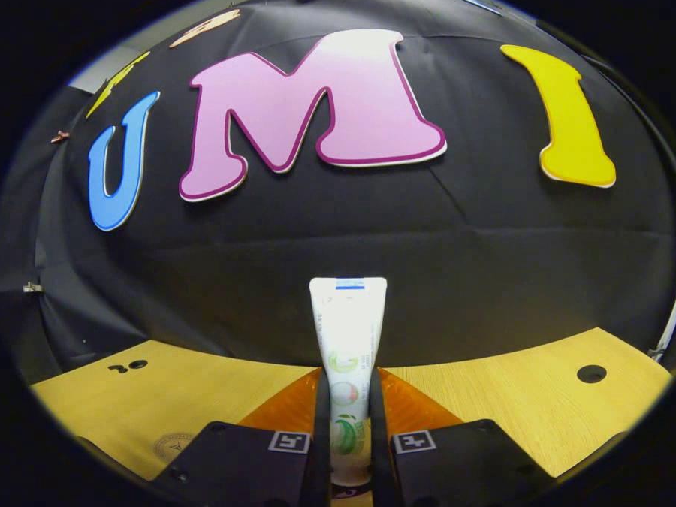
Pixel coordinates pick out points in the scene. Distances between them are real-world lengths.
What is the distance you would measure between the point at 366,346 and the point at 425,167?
23.2 centimetres

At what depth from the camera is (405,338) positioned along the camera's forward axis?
0.316 m

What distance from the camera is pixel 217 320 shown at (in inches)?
15.16

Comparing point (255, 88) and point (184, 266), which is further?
point (184, 266)

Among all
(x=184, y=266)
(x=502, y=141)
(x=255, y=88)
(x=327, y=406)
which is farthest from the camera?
(x=184, y=266)

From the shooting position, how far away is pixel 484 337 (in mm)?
290

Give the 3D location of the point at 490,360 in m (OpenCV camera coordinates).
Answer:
(0.237, 0.189, 0.285)

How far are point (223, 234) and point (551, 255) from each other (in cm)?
46.8

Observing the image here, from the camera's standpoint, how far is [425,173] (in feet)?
0.830

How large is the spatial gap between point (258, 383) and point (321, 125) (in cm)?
43.9

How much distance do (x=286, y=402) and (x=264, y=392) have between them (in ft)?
0.914

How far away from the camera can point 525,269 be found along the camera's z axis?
254 millimetres

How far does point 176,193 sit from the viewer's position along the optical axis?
303 millimetres

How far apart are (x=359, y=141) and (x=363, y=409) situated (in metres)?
0.286

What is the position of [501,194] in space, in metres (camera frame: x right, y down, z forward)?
(0.201, -0.086, 0.241)

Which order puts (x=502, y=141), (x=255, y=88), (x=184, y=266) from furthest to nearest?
(x=184, y=266)
(x=255, y=88)
(x=502, y=141)

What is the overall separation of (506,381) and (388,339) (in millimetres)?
191

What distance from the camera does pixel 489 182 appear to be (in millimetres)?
242

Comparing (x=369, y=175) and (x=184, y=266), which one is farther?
(x=184, y=266)

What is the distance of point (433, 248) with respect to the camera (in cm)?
27.4

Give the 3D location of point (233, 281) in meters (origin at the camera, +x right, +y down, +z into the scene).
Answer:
(-0.159, 0.047, 0.341)

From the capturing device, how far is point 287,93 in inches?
9.70
